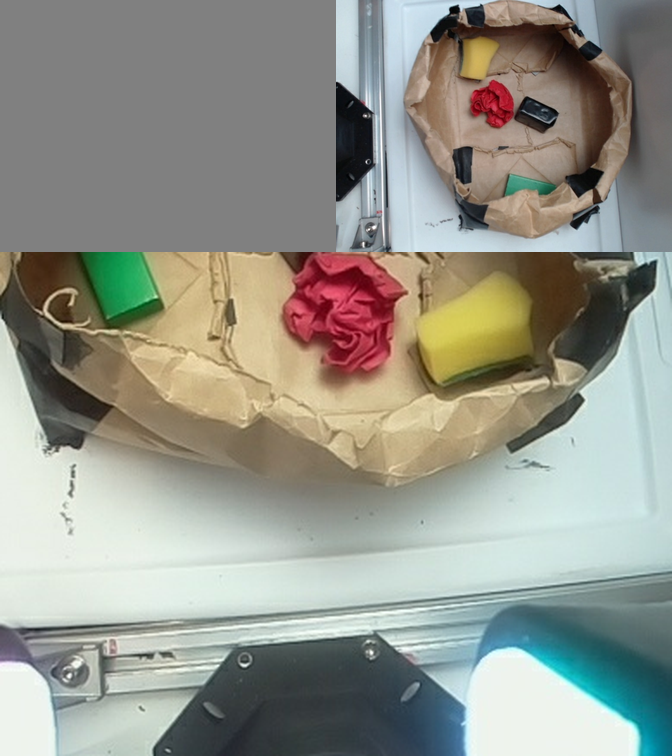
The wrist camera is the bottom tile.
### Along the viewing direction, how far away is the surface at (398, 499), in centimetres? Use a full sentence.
The range from the camera to the surface at (398, 499) is 31.2 cm.

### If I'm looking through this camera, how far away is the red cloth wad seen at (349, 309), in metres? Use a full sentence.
The distance from the camera to the red cloth wad seen at (349, 309) is 0.278 m.

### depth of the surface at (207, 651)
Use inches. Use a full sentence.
The distance between the lens and the surface at (207, 651) is 11.8 in.

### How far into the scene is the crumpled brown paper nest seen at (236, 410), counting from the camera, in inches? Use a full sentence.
From the lens, the crumpled brown paper nest seen at (236, 410) is about 7.3 in away.

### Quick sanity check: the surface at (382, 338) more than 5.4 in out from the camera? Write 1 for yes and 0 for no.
1

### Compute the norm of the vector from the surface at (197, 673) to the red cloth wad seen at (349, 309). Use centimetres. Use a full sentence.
Taking depth into account, the surface at (197, 673) and the red cloth wad seen at (349, 309) are 20.3 cm apart.

